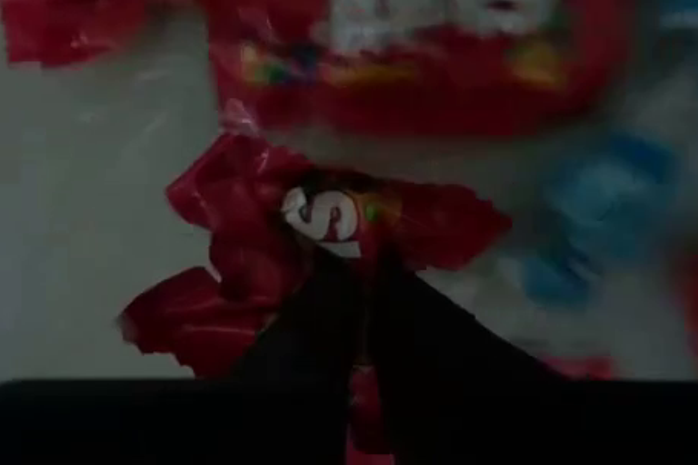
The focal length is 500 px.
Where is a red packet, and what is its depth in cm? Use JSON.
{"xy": [464, 42], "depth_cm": 9.4}
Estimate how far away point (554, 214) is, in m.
0.10
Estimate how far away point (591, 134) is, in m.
0.10
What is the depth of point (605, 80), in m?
0.09
